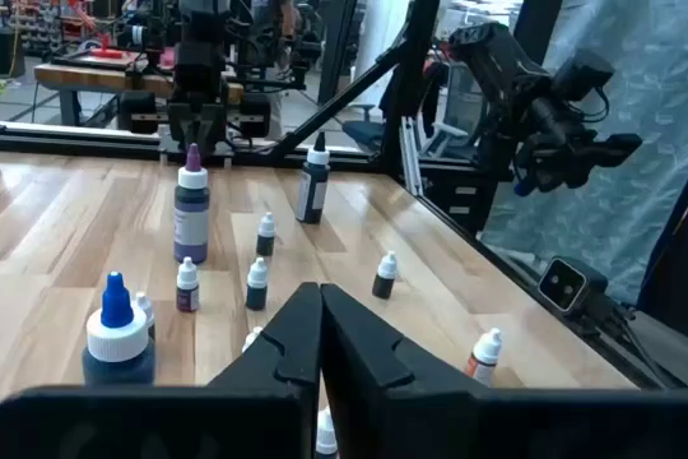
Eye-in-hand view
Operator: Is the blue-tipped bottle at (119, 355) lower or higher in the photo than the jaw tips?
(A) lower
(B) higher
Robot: (A) lower
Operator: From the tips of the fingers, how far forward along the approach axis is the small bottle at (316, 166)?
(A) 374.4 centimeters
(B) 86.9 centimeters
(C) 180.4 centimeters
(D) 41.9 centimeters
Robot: (D) 41.9 centimeters
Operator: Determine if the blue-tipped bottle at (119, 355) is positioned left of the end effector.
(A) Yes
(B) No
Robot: (A) Yes
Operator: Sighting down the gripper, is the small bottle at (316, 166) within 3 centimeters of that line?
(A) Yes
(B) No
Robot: (B) No
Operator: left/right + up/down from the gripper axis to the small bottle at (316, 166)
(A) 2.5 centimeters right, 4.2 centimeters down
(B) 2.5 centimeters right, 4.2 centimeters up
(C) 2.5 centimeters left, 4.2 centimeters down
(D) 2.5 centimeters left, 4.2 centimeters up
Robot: (A) 2.5 centimeters right, 4.2 centimeters down
